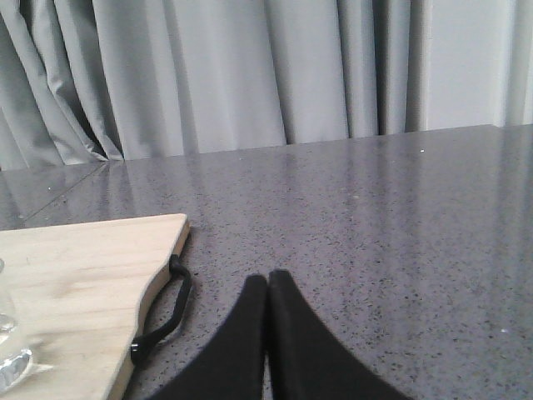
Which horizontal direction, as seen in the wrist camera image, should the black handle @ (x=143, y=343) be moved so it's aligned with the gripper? Right.
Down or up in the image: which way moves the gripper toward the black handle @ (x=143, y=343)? Down.
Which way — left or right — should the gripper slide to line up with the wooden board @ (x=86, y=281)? Left.
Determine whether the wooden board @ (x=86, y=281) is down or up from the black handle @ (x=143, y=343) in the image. Up.
